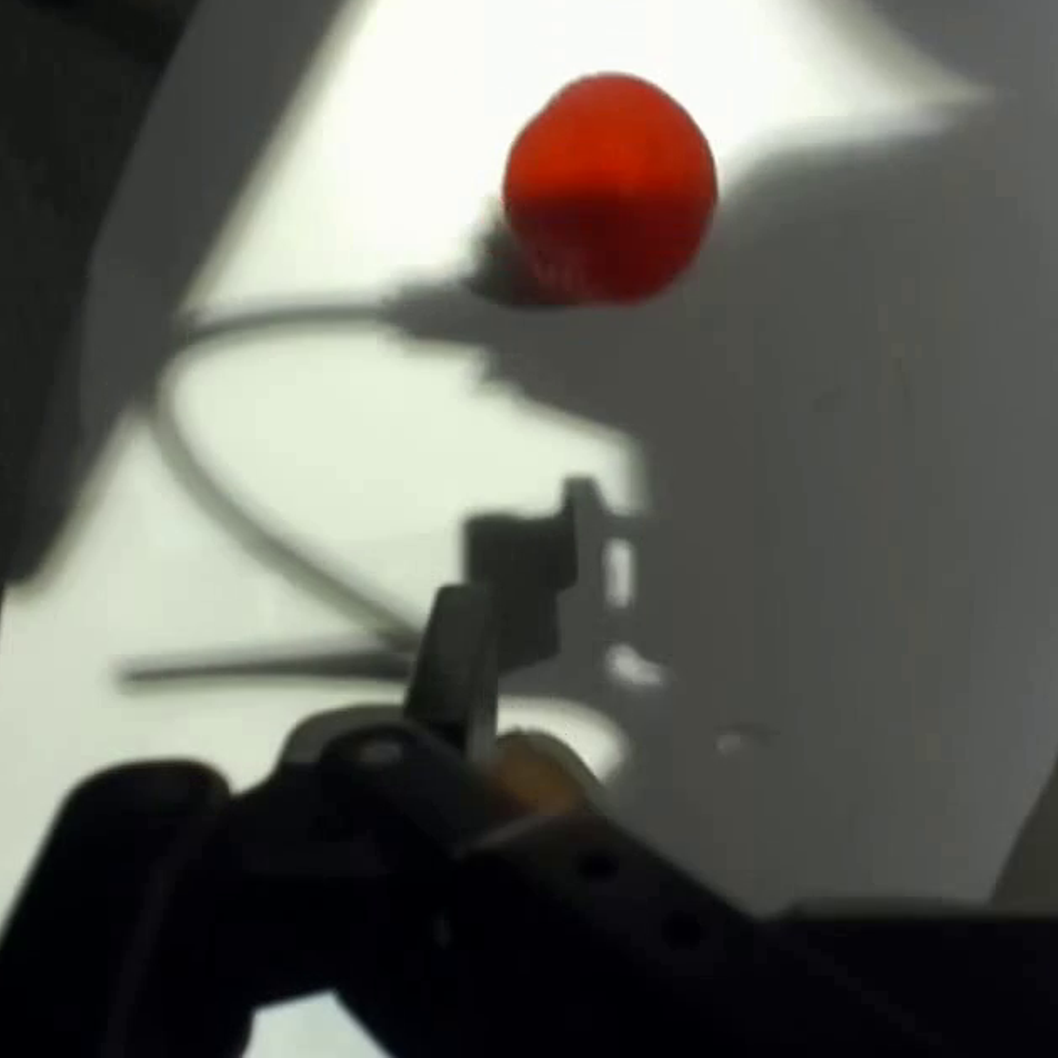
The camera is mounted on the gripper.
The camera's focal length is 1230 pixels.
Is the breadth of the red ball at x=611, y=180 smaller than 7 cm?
yes
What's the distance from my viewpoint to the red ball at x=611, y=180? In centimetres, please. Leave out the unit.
23.0
